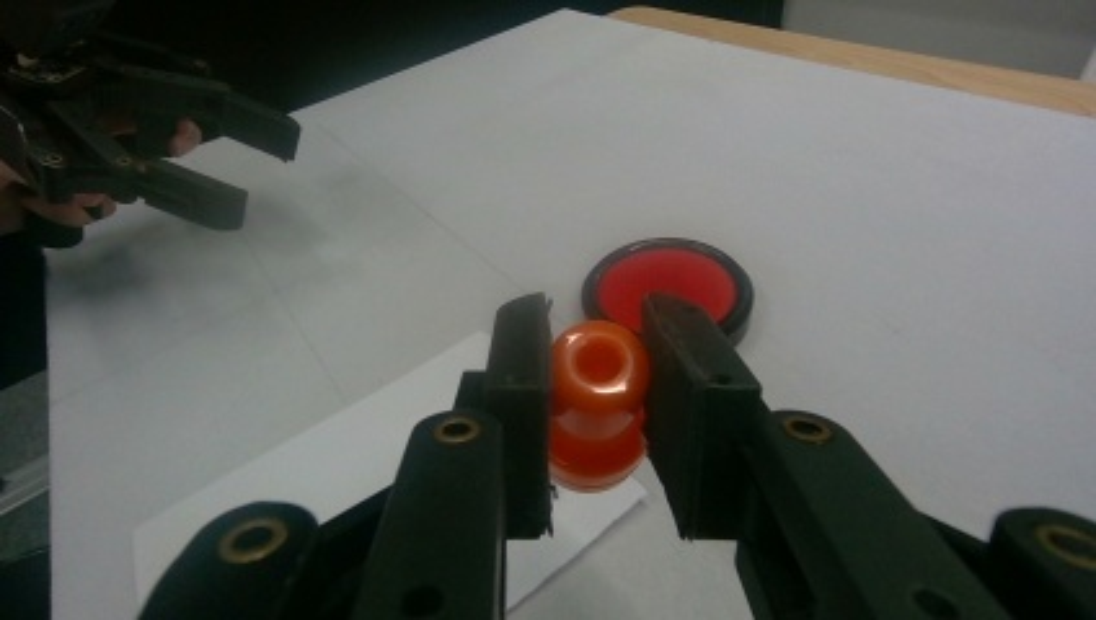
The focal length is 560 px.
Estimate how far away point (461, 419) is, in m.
0.072
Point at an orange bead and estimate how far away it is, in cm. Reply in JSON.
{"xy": [598, 355], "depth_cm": 9.7}
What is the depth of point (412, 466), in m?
0.064
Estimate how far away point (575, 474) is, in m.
0.098
